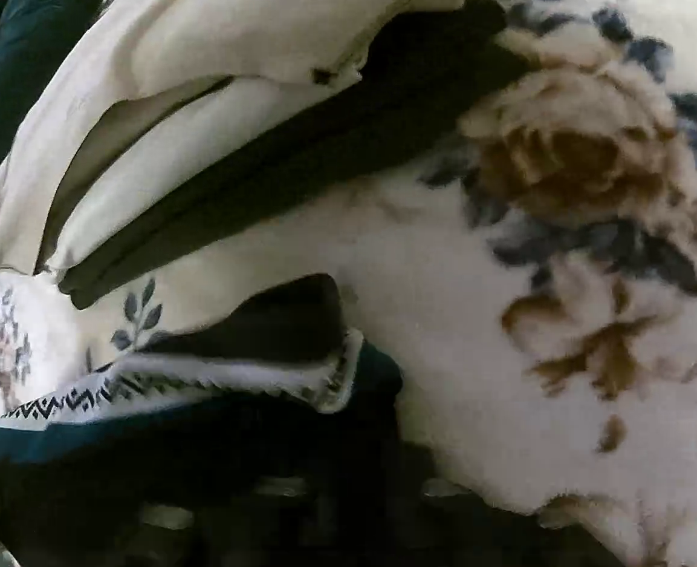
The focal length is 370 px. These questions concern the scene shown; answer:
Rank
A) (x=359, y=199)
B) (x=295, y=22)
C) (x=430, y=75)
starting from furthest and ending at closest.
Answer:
1. (x=359, y=199)
2. (x=430, y=75)
3. (x=295, y=22)

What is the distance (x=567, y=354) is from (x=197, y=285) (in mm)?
189

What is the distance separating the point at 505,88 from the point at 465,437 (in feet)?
0.509

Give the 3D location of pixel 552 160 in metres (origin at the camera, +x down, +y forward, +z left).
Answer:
(-0.054, 0.135, -0.085)

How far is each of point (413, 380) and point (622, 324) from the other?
0.298 ft

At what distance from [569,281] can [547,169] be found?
1.90 inches

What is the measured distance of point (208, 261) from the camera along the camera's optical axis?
0.657ft

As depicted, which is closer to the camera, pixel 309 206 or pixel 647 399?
pixel 647 399

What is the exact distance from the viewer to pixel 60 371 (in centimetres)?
27.2

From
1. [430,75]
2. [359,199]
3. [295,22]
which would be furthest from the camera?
[359,199]

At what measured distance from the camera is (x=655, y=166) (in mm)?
112

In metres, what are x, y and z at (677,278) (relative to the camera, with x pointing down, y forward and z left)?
(-0.006, 0.108, -0.134)

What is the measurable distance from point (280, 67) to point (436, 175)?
0.081 meters

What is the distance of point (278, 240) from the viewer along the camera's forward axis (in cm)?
18.3

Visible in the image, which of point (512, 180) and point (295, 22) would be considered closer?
point (295, 22)

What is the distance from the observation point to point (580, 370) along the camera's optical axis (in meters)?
0.122

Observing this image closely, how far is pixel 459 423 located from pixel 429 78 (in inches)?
5.50

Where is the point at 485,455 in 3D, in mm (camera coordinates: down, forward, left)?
(68, 131, -55)

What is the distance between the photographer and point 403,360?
15.1 cm

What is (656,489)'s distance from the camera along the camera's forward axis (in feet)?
0.315

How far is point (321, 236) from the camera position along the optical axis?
0.568 ft

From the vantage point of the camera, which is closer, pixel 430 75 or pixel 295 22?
pixel 295 22

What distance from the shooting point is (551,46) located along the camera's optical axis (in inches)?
5.32
